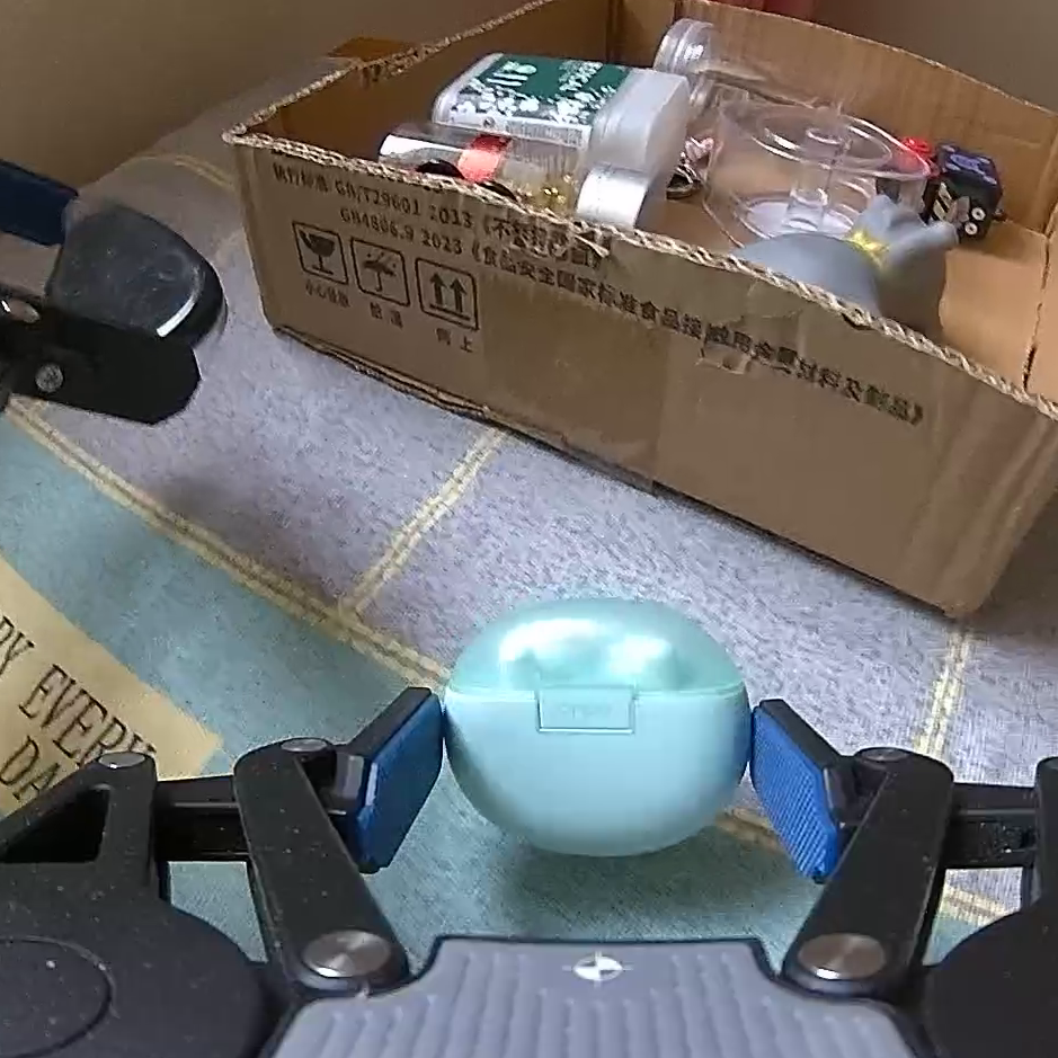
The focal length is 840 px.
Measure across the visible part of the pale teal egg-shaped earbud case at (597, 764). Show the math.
Physical size ~ 4.4 cm
Edge pixels: (597, 596), (597, 856)
Size in pixels = 856 - 596 = 260 px
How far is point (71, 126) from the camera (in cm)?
37.5
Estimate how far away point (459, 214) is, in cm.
19.8
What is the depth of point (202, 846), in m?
0.088
